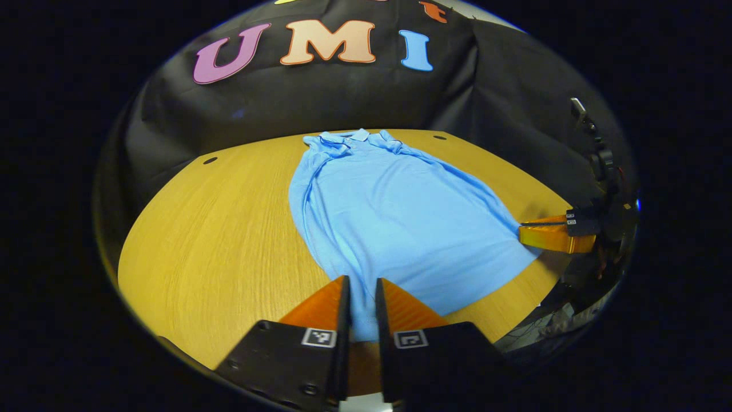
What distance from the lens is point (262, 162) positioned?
35.4 cm

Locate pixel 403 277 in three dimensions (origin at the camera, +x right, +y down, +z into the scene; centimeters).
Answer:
(3.3, 6.8, 14.9)

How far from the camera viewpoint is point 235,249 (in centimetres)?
15.6

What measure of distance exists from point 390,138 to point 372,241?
392mm

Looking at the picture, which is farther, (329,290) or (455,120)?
(455,120)

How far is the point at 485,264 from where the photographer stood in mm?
152

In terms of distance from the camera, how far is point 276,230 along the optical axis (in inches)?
7.30

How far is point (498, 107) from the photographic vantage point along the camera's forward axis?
54.3 cm

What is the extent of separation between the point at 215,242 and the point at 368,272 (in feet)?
0.592

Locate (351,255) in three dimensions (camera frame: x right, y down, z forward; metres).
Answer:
(-0.013, 0.049, 0.166)

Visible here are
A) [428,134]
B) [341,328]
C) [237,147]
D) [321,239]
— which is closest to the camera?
[341,328]

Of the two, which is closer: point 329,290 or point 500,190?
point 329,290

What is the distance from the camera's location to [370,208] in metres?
0.224

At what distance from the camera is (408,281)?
145 mm

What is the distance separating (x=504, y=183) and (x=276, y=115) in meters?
0.707

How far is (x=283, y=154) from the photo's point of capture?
39.3 cm

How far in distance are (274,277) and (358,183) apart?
190 mm

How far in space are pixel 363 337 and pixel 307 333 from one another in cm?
5.7

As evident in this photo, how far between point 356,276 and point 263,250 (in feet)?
0.323

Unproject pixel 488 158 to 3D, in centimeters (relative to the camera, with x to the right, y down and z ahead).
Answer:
(37.9, -18.0, 45.4)

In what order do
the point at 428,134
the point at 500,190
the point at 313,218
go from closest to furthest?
the point at 313,218
the point at 500,190
the point at 428,134

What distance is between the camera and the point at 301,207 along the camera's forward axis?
21.8 cm

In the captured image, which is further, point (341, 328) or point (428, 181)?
point (428, 181)
